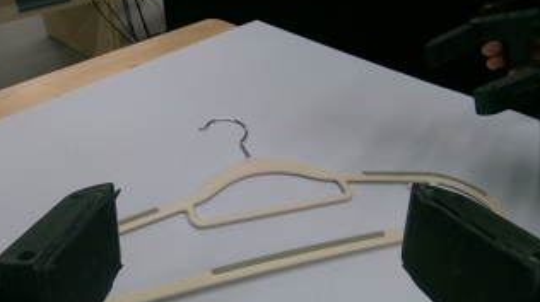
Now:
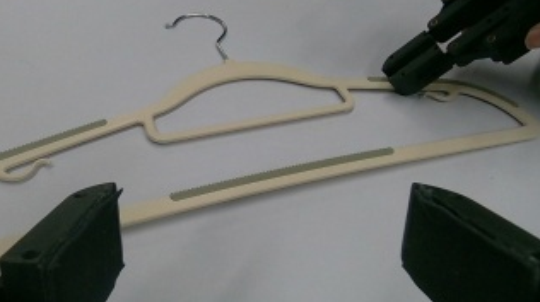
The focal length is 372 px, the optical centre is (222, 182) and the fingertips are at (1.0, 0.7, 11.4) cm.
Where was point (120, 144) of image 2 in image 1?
[169, 228]
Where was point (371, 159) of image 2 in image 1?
[367, 241]
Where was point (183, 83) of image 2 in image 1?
[216, 177]
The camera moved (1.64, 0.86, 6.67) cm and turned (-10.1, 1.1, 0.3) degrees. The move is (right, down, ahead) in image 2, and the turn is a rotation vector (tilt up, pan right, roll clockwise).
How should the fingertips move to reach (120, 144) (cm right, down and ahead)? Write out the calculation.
Same point in image 1: (169, 228)
Lens distortion: small
Corrected for the turn = (169, 228) rotated by (10.1, -1.1, -0.3) degrees = (162, 163)
Shift in x = 162 - 120 = 42 px
Pixels from centre = 162 - 222 = -60 px
Depth = (focal length × move right - pixels from centre × move ahead) / shift = (372 × 1.64 - (-60) × 6.67) / 42 = (610.08 - (-400.2)) / 42 = 1010.28 / 42 = 24.1 cm
Right of the camera = (x - centre x) × depth / focal length = (120 - 222) × 24.1 / 372 = -6.6 cm
Down from the camera = (y - centre y) × depth / focal length = (144 - 182) × 24.1 / 372 = -2.5 cm
Offset = (right, down, depth) - fingertips = (-6.6, -2.5, 24.1) - (1.0, 0.7, 11.4) = (-7.6, -3.2, 12.7) cm
Would the fingertips close on that exact spot? no
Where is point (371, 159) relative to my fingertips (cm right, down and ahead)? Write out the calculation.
Same point in image 1: (367, 241)
Lens distortion: small, but the point shifts too little to triangulate reliably
Estimated depth ≈ 24.2 cm
Right of the camera = (x - centre x) × depth / focal length = (371 - 222) × 24.2 / 372 = 9.7 cm
Down from the camera = (y - centre y) × depth / focal length = (159 - 182) × 24.2 / 372 = -1.5 cm
Offset = (right, down, depth) - fingertips = (9.7, -1.5, 24.2) - (1.0, 0.7, 11.4) = (8.7, -2.2, 12.8) cm
Would the fingertips close on that exact spot? no
